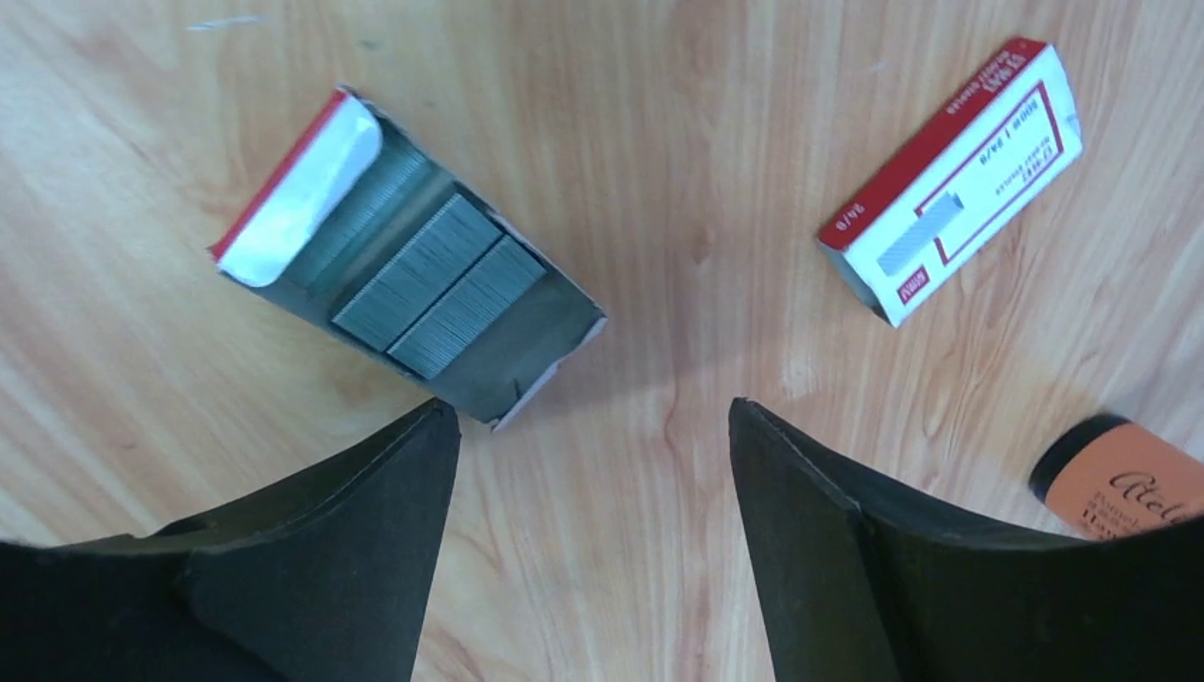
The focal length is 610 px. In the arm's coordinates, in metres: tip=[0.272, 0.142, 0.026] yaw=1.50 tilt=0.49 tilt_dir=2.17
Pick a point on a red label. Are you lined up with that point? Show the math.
Red label: at (1005, 64)
Where the gripper would land: (554, 381)
Error right in the picture: about 0.118 m
Error up in the picture: about 0.071 m
Picture right, in the arm's axes = (cos(yaw), sin(yaw)) = (cos(1.50), sin(1.50)) = (0.071, 0.997)
Picture up, in the arm's axes = (-sin(yaw), cos(yaw)) = (-0.997, 0.071)
Move = error right * picture right + error up * picture up = 0.118 * (0.071, 0.997) + 0.071 * (-0.997, 0.071) = (-0.062, 0.123) m
New position = tip + move = (0.272, 0.142) + (-0.062, 0.123) = (0.210, 0.265) m
Distance to move = sqrt((-0.062)^2 + 0.123^2) = 0.138 m
Lined up (within 0.02 m)? 0.138 >= 0.02, so no
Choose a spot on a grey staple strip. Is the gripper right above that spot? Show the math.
Grey staple strip: at (507, 270)
Where the gripper would land: (554, 381)
Error right in the picture: about -0.012 m
Error up in the picture: about 0.039 m
Picture right, in the arm's axes = (cos(yaw), sin(yaw)) = (cos(1.50), sin(1.50)) = (0.071, 0.997)
Picture up, in the arm's axes = (-sin(yaw), cos(yaw)) = (-0.997, 0.071)
Move = error right * picture right + error up * picture up = -0.012 * (0.071, 0.997) + 0.039 * (-0.997, 0.071) = (-0.040, -0.009) m
New position = tip + move = (0.272, 0.142) + (-0.040, -0.009) = (0.232, 0.133) m
Distance to move = sqrt((-0.040)^2 + (-0.009)^2) = 0.041 m
Lined up (within 0.02 m)? 0.041 >= 0.02, so no
